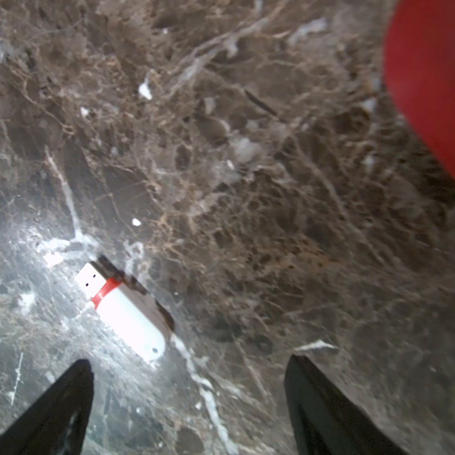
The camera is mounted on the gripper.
Operator: In the real world, how long is the small white usb drive located at x=137, y=323? In inches, please.
Robot: 2.2
Operator: Report the depth value at the small white usb drive located at x=137, y=323. In inches, please.
Robot: 4.9
